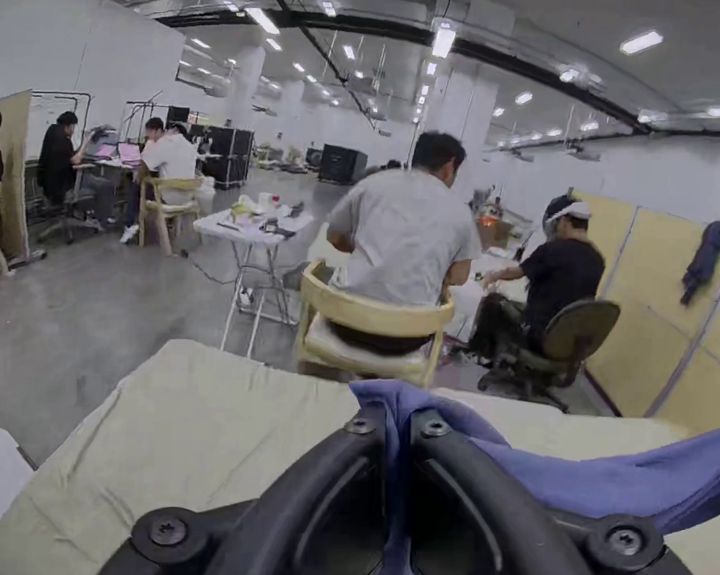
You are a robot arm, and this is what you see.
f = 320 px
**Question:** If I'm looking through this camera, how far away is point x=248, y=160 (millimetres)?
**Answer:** 6253 mm

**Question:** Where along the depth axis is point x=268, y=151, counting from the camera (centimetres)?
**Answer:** 728 cm

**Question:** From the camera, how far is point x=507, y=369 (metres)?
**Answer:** 1.81 m

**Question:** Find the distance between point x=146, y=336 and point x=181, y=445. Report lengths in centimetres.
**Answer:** 129 cm

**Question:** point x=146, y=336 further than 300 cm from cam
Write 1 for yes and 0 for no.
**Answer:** 0

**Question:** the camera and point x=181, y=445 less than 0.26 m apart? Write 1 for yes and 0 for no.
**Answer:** 0

